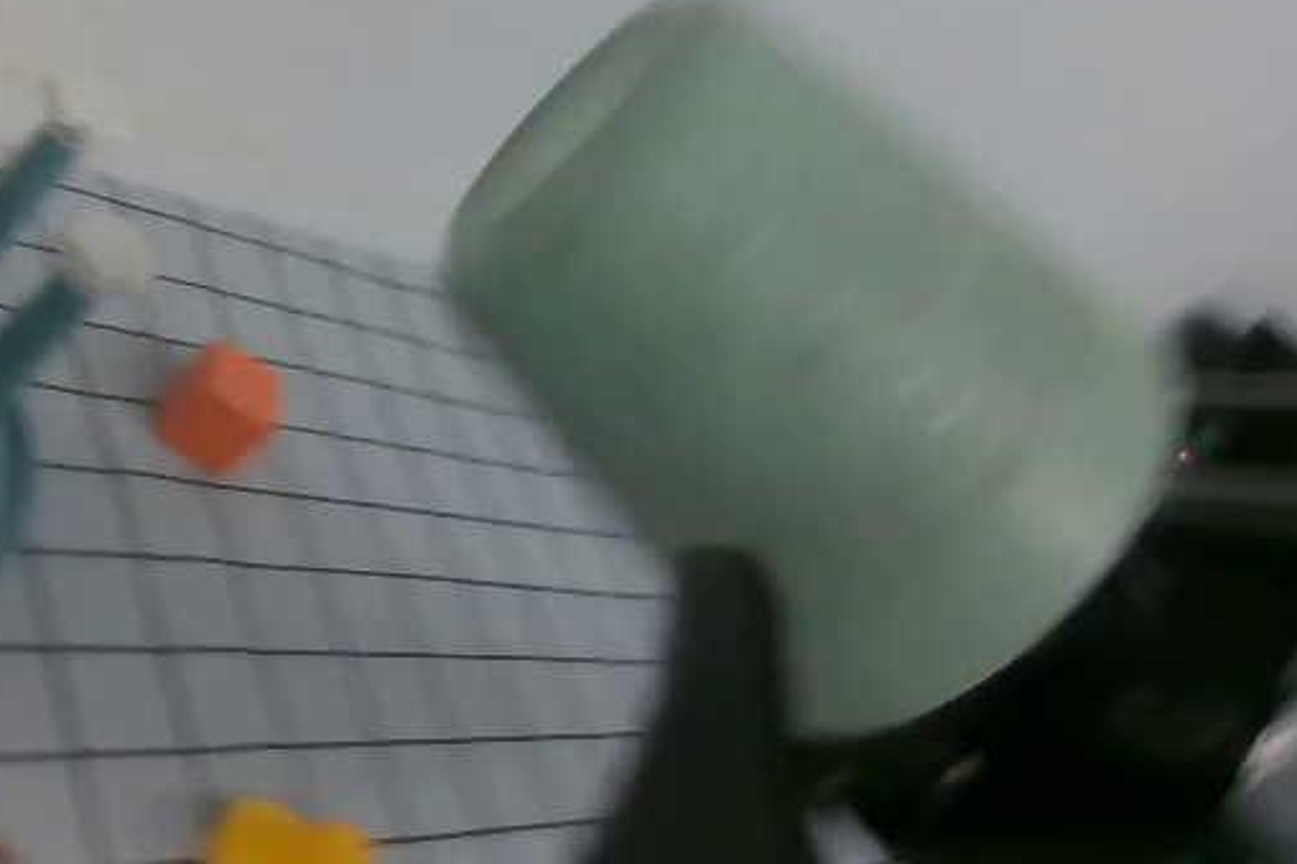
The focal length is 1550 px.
The orange cube seen at (217, 411) has a depth from the camera of 0.666 m.
The true width of the orange cube seen at (217, 411) is 0.052 m.
